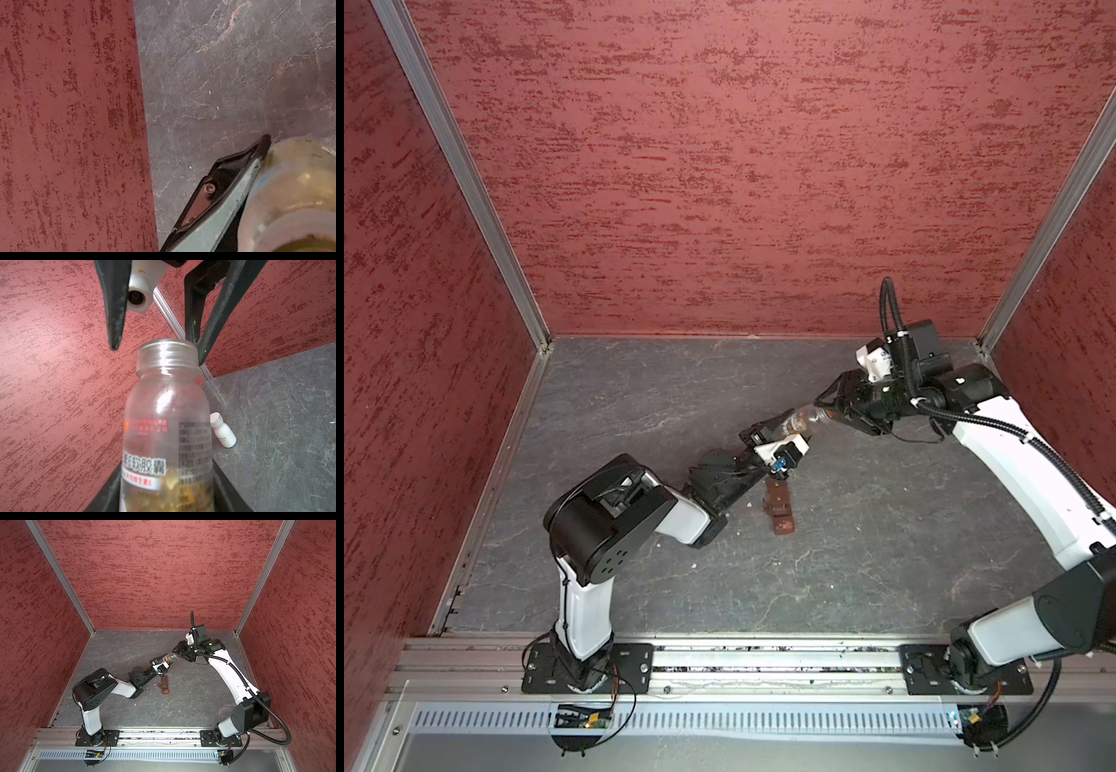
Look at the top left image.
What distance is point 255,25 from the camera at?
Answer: 440 mm
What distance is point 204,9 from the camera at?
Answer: 537 mm
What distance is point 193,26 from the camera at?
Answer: 568 mm
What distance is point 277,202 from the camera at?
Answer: 109 mm
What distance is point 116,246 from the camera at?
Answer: 820 mm
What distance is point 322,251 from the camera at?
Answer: 83 mm
